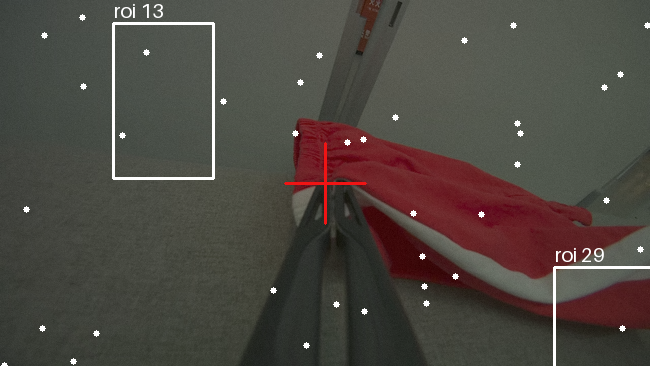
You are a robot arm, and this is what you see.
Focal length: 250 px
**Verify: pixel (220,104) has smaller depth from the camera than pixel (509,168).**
yes

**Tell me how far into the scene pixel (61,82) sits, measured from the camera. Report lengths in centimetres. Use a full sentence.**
From the viewpoint of this photo, pixel (61,82) is 37.5 cm away.

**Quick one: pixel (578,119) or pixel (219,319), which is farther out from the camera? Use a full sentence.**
Between pixel (219,319) and pixel (578,119), the more distant from the lens is pixel (578,119).

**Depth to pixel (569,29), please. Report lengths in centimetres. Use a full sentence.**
The camera's distance to pixel (569,29) comes out to 40.0 cm.

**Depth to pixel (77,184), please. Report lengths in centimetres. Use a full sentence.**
Measured from the camera, pixel (77,184) is 14.3 cm away.

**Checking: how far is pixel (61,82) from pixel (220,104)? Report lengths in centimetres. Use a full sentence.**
Going straight from pixel (61,82) to pixel (220,104) covers 24.8 cm.

